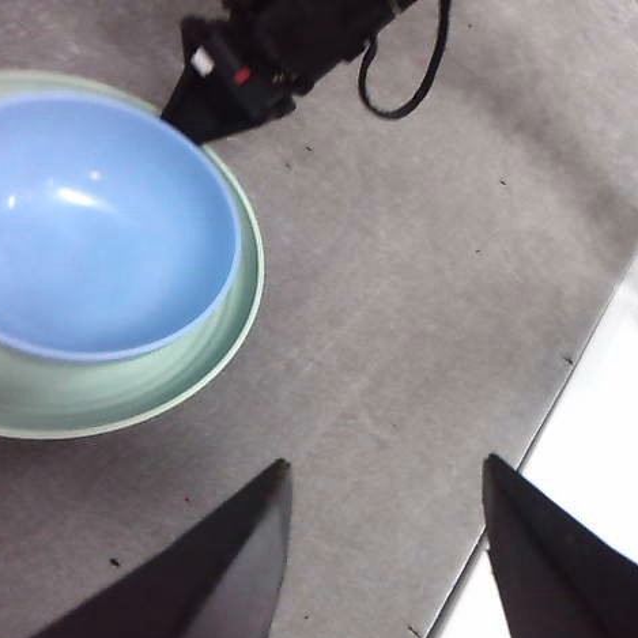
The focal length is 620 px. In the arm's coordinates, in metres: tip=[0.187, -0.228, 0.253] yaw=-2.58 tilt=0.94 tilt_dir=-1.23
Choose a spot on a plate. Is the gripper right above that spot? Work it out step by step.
Plate: at (123, 395)
Going straight down, the gripper lands at: (262, 616)
Offset right in the picture ≈ -0.080 m
Offset up in the picture ≈ 0.088 m
Picture right, in the arm's axes = (cos(yaw), sin(yaw)) = (cos(-2.58), sin(-2.58)) = (-0.846, -0.533)
Picture up, in the arm's axes = (-sin(yaw), cos(yaw)) = (0.533, -0.846)
Move = offset right × picture right + offset up × picture up = -0.080 × (-0.846, -0.533) + 0.088 × (0.533, -0.846) = (0.115, -0.032) m
Goal = tip + move = (0.187, -0.228) + (0.115, -0.032) = (0.302, -0.260) m
Distance to move = √(0.115² + (-0.032)²) = 0.119 m
Lined up (within 0.02 m)? 0.119 ≥ 0.02, so no
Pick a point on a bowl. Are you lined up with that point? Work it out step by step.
Bowl: at (82, 219)
Going straight down, the gripper lands at: (262, 616)
Offset right in the picture ≈ -0.118 m
Offset up in the picture ≈ 0.177 m
Picture right, in the arm's axes = (cos(yaw), sin(yaw)) = (cos(-2.58), sin(-2.58)) = (-0.846, -0.533)
Picture up, in the arm's axes = (-sin(yaw), cos(yaw)) = (0.533, -0.846)
Move = offset right × picture right + offset up × picture up = -0.118 × (-0.846, -0.533) + 0.177 × (0.533, -0.846) = (0.194, -0.087) m
Goal = tip + move = (0.187, -0.228) + (0.194, -0.087) = (0.381, -0.315) m
Distance to move = √(0.194² + (-0.087)²) = 0.213 m
Lined up (within 0.02 m)? 0.213 ≥ 0.02, so no
